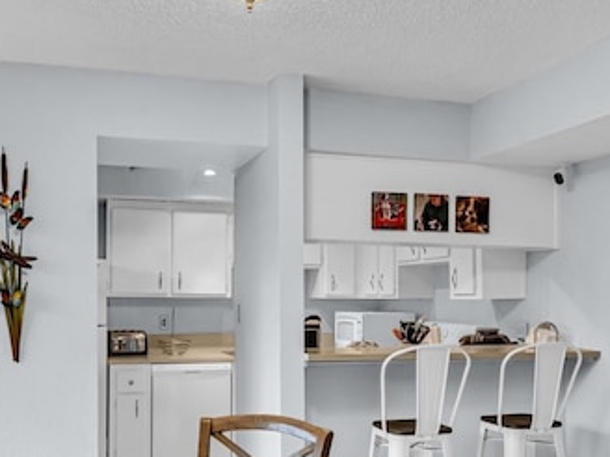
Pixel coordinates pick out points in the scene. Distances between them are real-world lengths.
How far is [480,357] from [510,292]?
0.73 metres

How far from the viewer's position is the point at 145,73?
353 centimetres

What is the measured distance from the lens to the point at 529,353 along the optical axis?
3.96m

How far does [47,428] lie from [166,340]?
2752mm

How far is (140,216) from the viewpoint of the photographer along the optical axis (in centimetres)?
581

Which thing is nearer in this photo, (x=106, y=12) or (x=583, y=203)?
(x=106, y=12)

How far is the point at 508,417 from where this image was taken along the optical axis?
375 centimetres

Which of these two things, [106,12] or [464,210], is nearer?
[106,12]

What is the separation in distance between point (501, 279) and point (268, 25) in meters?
2.27

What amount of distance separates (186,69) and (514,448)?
239cm

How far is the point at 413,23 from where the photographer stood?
2947 millimetres

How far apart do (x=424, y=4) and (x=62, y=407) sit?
7.52ft

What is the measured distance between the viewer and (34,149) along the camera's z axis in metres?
3.35

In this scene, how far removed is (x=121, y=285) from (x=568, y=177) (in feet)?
11.0

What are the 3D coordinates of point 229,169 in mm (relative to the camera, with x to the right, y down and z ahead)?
(-485, -369, 4741)

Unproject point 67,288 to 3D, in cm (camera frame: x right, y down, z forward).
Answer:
(-110, 28, 334)

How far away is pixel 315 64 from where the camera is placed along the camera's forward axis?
342cm

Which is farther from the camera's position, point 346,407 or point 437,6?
point 346,407

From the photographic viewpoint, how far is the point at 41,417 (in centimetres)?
323

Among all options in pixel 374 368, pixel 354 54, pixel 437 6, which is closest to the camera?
pixel 437 6

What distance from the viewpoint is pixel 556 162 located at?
410 cm

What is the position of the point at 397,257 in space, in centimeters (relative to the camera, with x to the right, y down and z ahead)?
(71, 23, 579)

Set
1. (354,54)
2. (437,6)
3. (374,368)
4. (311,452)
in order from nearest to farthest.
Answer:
(311,452) < (437,6) < (354,54) < (374,368)
